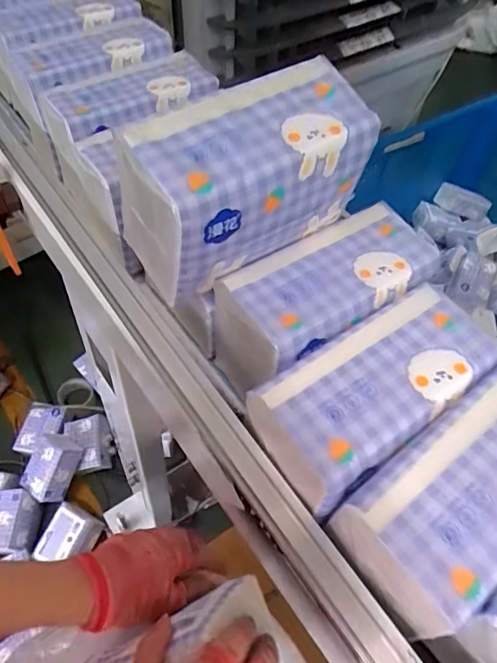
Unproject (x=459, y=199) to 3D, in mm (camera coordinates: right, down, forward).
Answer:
(563, -351, 1321)

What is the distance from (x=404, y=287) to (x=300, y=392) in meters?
0.092

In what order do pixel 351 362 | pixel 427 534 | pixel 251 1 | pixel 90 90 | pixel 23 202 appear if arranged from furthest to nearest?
1. pixel 251 1
2. pixel 23 202
3. pixel 90 90
4. pixel 351 362
5. pixel 427 534

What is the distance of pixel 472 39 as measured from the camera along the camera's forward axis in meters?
2.296

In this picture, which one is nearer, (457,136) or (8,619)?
(8,619)

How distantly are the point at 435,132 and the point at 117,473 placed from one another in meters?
1.103

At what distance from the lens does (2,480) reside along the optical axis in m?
1.081

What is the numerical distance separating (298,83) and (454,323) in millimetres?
145

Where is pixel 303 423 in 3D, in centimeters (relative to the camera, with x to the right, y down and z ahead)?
(2.4, 4.0, 21.8)

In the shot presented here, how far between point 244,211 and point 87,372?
111.5 centimetres

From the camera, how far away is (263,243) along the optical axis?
0.258 meters

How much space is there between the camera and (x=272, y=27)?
785mm

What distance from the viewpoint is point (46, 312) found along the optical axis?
4.428ft

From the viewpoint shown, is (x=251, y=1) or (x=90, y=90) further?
(x=251, y=1)

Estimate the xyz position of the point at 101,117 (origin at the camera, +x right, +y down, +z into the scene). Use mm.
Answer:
(-101, -147, 340)

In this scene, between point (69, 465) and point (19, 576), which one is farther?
point (69, 465)

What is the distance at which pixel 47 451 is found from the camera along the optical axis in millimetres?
1071

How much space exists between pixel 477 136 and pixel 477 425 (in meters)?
1.184

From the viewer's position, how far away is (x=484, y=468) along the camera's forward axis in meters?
0.210

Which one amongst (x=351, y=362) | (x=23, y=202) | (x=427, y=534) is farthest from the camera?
(x=23, y=202)

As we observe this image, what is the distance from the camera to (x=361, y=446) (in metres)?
0.213

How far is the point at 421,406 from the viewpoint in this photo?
0.228m

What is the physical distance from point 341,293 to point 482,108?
3.662ft
